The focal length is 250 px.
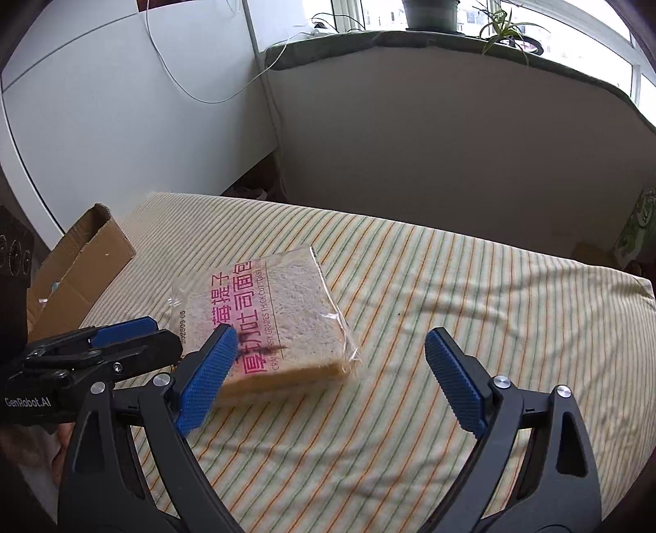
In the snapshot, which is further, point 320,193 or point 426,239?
point 320,193

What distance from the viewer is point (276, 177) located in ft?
2.647

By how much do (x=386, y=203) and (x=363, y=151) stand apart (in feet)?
0.553

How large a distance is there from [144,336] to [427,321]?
0.168 metres

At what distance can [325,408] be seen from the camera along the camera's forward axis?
13.0 cm

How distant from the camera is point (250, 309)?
13.9 cm

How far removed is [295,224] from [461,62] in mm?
473

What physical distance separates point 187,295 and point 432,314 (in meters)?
0.164

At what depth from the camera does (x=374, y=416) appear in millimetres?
123

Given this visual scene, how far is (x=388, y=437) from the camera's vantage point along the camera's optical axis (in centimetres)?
11.2

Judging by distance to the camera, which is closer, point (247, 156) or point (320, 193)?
point (247, 156)

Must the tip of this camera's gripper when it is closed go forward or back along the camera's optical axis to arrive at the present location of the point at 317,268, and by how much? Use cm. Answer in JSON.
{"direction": "forward", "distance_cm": 2.7}

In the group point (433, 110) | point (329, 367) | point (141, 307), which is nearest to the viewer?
point (329, 367)

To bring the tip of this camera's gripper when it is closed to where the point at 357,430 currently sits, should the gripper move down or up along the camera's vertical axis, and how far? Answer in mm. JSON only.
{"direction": "down", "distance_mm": 60}

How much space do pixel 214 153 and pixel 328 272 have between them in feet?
1.663

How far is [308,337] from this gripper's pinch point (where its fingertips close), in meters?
0.013

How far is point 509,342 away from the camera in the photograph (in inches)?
5.19

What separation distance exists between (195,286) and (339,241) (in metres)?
0.123

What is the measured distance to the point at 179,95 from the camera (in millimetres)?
380

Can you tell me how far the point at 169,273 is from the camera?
0.225 meters

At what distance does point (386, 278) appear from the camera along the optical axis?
0.185 metres

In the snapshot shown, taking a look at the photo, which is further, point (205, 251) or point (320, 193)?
point (320, 193)

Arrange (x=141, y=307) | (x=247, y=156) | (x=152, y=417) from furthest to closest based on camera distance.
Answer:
(x=247, y=156) → (x=141, y=307) → (x=152, y=417)

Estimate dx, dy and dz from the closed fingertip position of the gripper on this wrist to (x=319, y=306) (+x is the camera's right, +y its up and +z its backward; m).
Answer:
(-0.007, 0.010, -0.011)

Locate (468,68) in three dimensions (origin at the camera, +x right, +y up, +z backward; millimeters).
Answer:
(277, 380, -338)

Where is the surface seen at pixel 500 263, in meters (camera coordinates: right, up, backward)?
(0.141, -0.003, -0.174)

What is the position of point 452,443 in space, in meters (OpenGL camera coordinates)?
(0.069, -0.103, -0.101)
